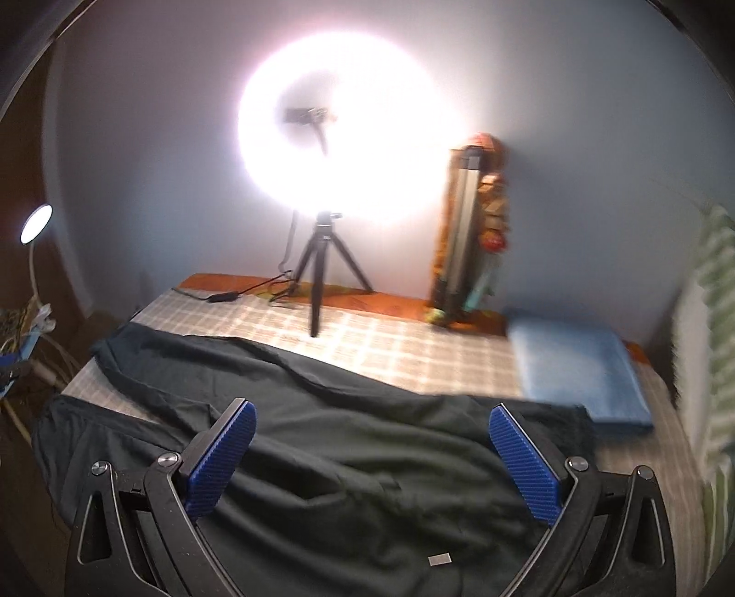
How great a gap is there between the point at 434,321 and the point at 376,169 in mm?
269

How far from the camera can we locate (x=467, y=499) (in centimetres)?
21.6

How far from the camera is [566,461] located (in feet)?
0.20

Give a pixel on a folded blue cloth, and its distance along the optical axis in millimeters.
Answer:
(579, 368), 345 millimeters

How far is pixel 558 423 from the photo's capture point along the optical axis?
0.861 feet

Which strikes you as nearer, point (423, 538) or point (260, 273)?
point (423, 538)

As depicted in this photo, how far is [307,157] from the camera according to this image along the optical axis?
0.36m

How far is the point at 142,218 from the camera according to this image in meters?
0.58

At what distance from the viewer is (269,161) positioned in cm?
33.9

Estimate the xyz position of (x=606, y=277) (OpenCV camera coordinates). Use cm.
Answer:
(45.7, -7.2, 40.4)

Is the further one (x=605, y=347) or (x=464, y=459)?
(x=605, y=347)

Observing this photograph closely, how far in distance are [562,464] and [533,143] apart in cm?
45.1

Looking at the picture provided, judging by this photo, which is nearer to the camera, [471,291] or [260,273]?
[471,291]

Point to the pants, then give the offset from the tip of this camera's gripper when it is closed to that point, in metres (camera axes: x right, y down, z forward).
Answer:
[368, 450], offset (-0.005, 0.109, 0.146)

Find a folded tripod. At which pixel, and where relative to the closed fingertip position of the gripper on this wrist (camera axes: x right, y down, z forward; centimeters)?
(464,239), offset (13.6, -14.7, 26.3)

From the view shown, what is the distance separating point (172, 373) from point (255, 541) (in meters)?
0.28

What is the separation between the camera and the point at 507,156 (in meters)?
0.35

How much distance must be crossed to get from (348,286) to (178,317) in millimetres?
362

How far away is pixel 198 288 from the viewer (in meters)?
0.57

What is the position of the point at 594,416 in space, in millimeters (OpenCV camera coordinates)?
(296, 136, 269)
